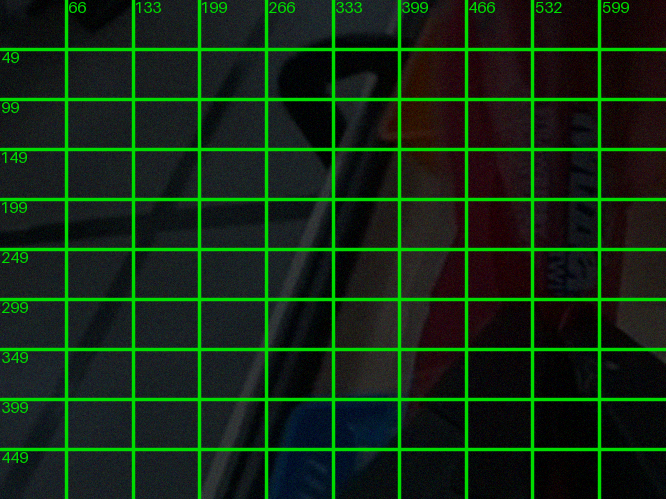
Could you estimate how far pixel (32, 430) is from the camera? 195.6 centimeters
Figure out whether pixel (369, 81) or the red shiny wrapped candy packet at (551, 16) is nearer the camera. the red shiny wrapped candy packet at (551, 16)
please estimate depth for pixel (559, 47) 9.1 centimeters
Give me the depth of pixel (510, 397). 7.5 centimeters
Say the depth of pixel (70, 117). 290.4 centimeters
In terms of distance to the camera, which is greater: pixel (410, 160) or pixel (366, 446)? pixel (410, 160)
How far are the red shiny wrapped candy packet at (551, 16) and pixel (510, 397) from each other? 4.4 centimeters
